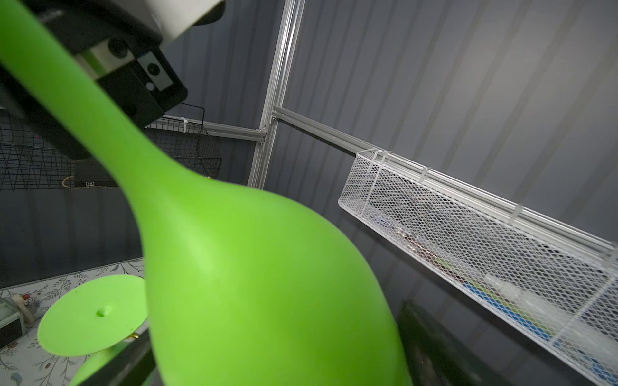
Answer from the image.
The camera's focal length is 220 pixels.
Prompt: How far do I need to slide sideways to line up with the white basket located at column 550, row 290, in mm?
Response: right by 318

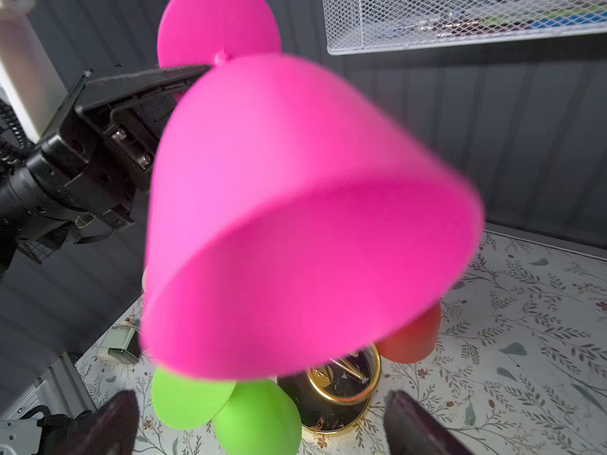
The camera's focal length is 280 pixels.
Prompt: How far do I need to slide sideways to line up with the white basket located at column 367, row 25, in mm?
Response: right by 145

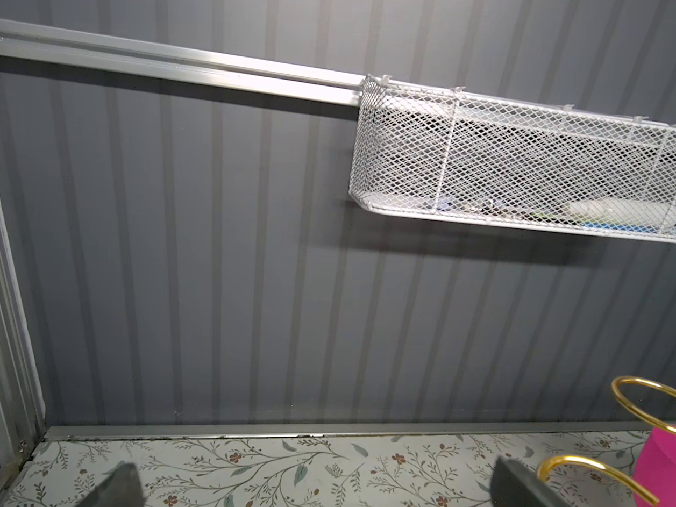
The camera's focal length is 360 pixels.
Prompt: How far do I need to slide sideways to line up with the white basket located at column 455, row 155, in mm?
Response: right by 133

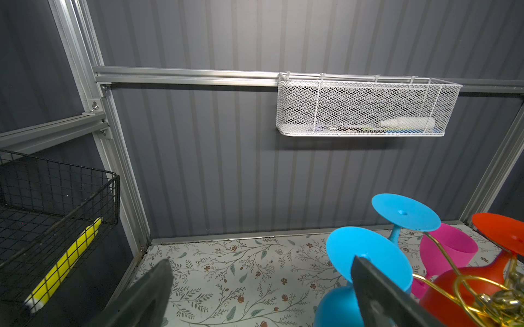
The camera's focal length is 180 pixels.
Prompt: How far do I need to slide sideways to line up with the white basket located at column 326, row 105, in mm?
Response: right by 137

